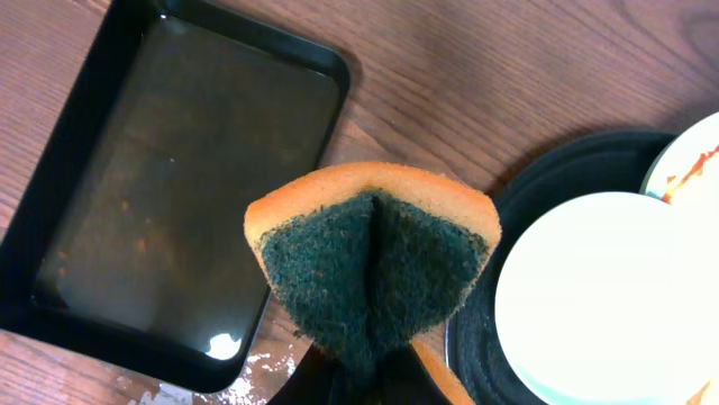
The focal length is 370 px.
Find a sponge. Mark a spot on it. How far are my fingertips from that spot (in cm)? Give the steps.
Where the fingertips would meet: pixel (359, 332), depth: about 9.5 cm
Sponge: pixel (373, 235), depth: about 7.1 cm
Ahead = object depth - fingertip depth = 7.1 - 9.5 = -2.4 cm
Right of the fingertips: about 0.3 cm
Down from the fingertips: about -2.7 cm
Total distance = sqrt(ahead^2 + right^2 + down^2) = sqrt((-2.4)^2 + 0.3^2 + (-2.7)^2) = 3.6 cm
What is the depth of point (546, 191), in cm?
32.2
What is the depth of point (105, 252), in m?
0.289
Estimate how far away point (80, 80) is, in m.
0.261
